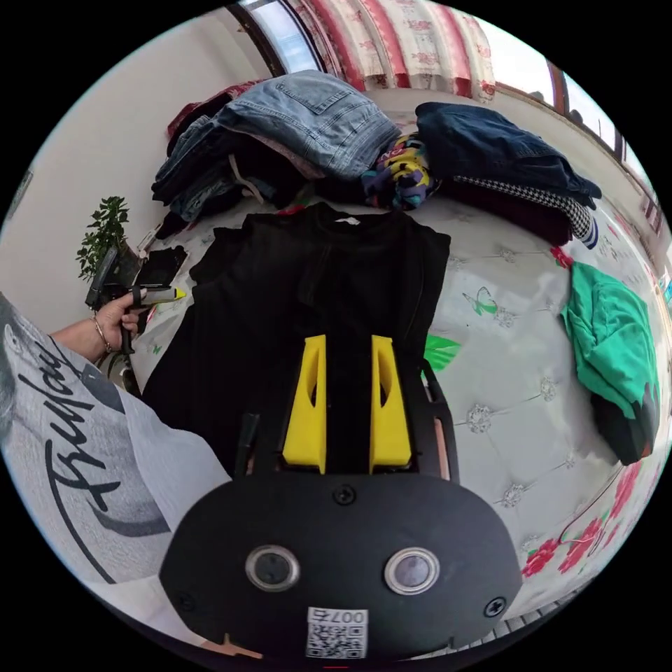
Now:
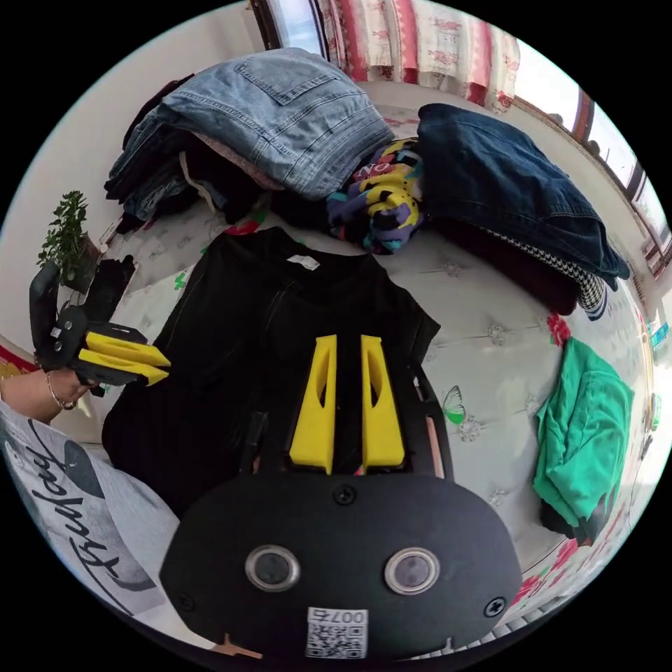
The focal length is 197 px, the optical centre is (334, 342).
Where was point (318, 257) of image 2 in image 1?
[359, 218]
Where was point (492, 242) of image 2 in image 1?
[488, 194]
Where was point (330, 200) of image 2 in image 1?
[363, 177]
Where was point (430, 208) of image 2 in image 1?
[435, 173]
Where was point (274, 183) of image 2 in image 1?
[317, 172]
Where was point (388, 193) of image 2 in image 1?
[405, 164]
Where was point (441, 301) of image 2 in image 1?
[458, 236]
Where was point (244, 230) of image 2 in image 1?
[293, 211]
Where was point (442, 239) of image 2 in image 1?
[451, 200]
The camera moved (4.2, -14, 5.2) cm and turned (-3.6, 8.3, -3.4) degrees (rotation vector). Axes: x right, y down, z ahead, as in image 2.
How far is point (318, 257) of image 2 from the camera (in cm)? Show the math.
Match in image 1: (359, 218)
Lens distortion: too large to triangulate
Depth by eye ~ 29.2 cm
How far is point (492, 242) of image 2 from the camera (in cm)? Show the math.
Match in image 1: (488, 194)
Lens distortion: too large to triangulate
Depth by eye ~ 22.9 cm
